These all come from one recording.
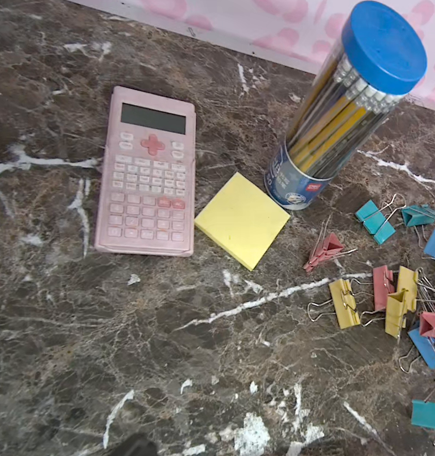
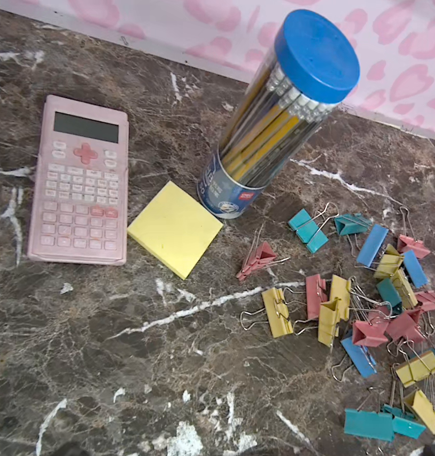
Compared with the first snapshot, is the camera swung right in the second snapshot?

yes

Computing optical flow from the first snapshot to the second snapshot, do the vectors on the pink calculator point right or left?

left

